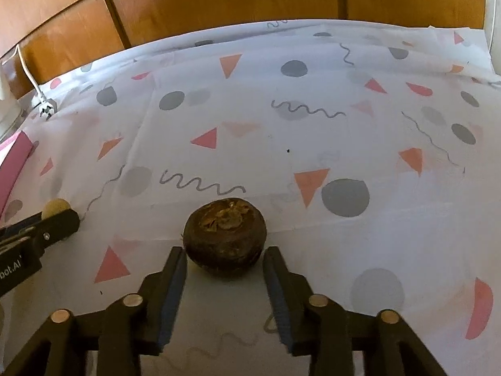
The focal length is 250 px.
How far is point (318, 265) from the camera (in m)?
0.117
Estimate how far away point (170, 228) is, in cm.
15.3
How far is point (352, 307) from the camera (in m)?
0.099
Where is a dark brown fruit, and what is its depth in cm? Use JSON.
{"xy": [225, 237], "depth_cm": 11.5}
